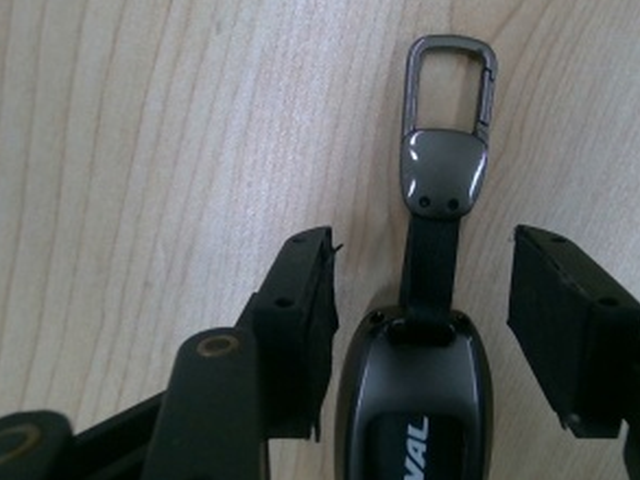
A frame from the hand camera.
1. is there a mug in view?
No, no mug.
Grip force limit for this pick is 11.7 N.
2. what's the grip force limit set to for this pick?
11.7 N
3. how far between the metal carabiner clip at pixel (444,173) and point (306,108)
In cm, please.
3.8
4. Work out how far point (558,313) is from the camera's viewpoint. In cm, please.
7.6
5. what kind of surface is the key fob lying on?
On a light wood-grain surface.
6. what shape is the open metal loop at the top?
It's a rounded rectangle that narrows slightly.
